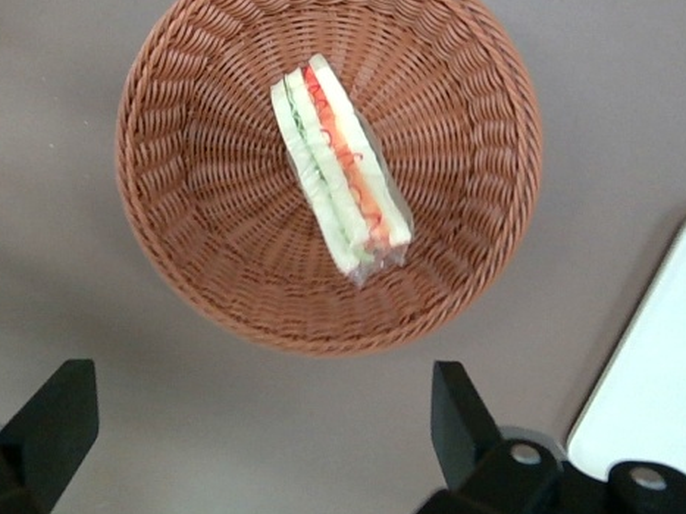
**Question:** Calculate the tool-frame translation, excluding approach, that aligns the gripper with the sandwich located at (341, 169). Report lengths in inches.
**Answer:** right by 1.3 in / up by 1.2 in

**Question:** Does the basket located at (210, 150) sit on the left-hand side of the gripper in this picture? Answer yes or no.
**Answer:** yes

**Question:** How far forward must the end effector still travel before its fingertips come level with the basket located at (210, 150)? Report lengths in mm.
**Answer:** 285 mm

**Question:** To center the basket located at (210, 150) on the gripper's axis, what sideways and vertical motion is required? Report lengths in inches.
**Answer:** left by 2.5 in / up by 1.3 in

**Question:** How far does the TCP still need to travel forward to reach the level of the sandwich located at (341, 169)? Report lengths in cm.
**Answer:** 19.5 cm

